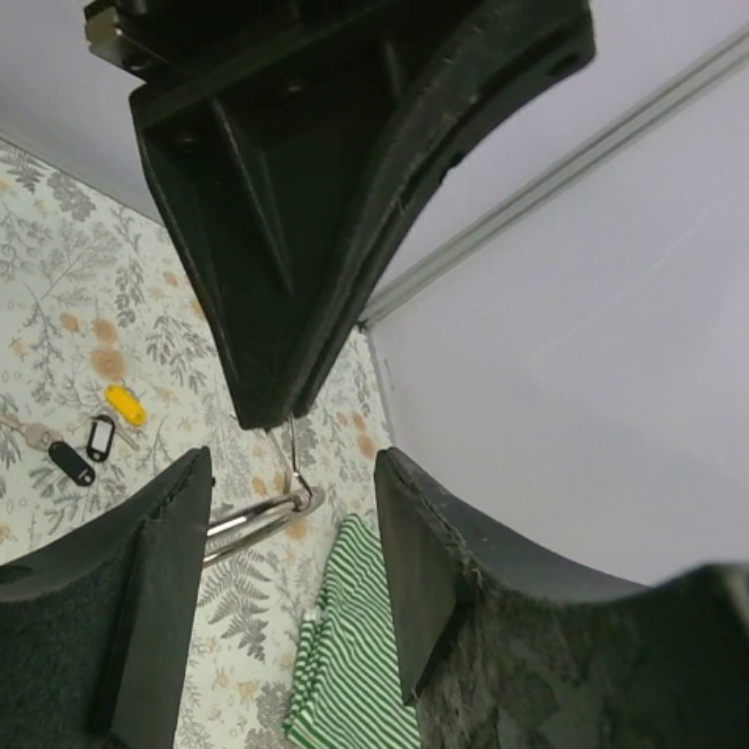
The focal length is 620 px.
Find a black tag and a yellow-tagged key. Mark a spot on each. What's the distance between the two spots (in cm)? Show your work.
Black tag: pixel (63, 454), depth ~ 52.5 cm
Yellow-tagged key: pixel (120, 396), depth ~ 59.8 cm
Offset in the image plane ~ 5.6 cm
Depth offset = 59.8 - 52.5 = 7.3 cm
Straight-line distance = sqrt(offset in the image plane**2 + depth offset**2) = sqrt(5.6**2 + 7.3**2) = 9.2 cm
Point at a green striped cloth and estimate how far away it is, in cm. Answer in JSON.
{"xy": [346, 710], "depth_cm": 58.9}
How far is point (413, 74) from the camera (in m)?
0.122
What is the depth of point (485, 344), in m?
0.894
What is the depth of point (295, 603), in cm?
63.7
